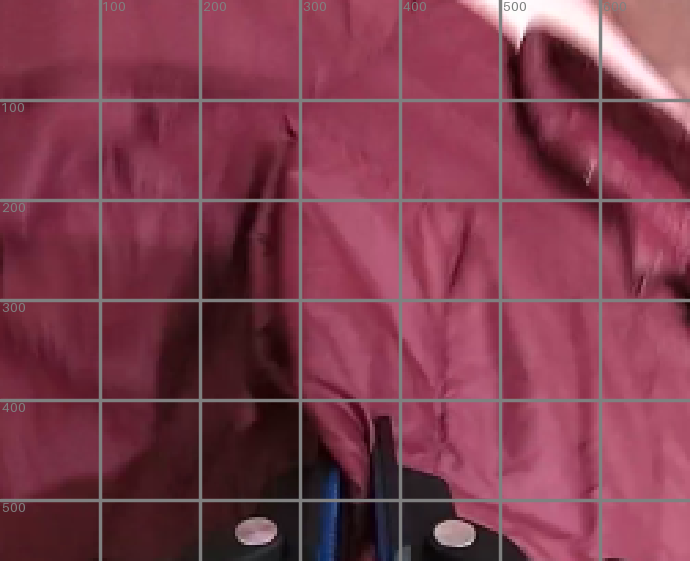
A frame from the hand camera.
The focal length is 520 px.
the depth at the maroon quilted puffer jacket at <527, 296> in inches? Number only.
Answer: 7.8
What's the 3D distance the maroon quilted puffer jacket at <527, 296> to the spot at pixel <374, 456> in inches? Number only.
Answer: 4.8
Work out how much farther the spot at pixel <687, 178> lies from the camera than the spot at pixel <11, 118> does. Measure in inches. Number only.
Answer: 7.0
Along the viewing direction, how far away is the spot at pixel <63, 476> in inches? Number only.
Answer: 4.4
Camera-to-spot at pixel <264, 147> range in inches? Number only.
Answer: 6.9
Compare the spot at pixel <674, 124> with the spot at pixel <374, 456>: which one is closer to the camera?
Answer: spot at pixel <374, 456>
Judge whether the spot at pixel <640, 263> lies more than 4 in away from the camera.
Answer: yep
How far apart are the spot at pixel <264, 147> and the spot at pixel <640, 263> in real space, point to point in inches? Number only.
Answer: 8.3
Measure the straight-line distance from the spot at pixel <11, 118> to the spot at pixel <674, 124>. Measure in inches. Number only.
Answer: 14.1
